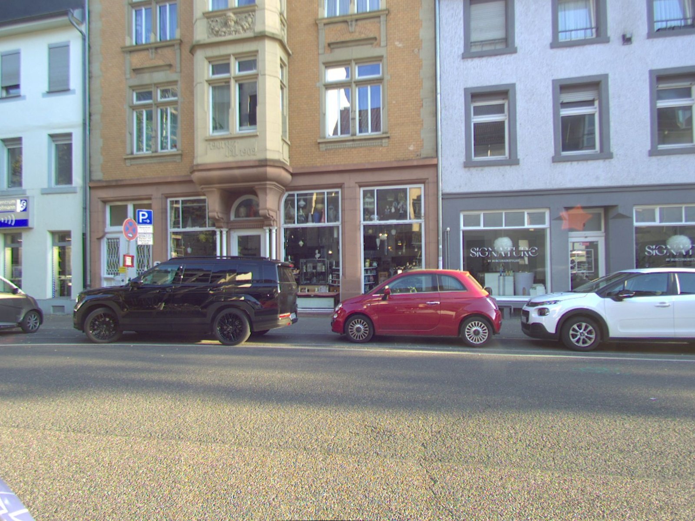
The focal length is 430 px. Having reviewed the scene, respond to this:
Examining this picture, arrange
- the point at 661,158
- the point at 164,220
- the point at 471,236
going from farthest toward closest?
the point at 471,236, the point at 164,220, the point at 661,158

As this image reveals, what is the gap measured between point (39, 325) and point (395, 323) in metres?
9.36

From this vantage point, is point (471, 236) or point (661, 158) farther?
point (471, 236)

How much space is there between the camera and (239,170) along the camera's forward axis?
486 inches

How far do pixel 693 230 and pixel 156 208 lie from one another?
17125 mm

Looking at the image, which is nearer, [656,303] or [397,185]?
[656,303]

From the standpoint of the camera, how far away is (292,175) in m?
13.4

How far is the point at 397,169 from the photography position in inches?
506

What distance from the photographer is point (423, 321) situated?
856 centimetres

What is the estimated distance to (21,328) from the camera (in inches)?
414

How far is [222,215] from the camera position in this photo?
13.3 meters

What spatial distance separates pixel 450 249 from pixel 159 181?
960 centimetres

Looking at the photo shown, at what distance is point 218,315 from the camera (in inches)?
331

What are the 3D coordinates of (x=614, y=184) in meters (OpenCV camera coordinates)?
(7.10, -1.96, 11.89)

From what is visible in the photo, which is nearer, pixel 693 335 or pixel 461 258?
pixel 693 335

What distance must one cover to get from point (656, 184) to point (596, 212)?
1.47 metres

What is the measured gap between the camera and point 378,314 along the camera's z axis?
344 inches

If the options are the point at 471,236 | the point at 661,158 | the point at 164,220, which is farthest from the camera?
the point at 471,236

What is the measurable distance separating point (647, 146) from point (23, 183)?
20013 millimetres

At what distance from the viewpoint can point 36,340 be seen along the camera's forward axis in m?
9.31

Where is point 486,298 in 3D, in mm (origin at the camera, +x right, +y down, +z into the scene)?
(2682, 708, 8500)

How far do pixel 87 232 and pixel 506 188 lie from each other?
13.7m

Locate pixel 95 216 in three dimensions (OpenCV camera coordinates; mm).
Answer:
(-8742, -1485, 14644)
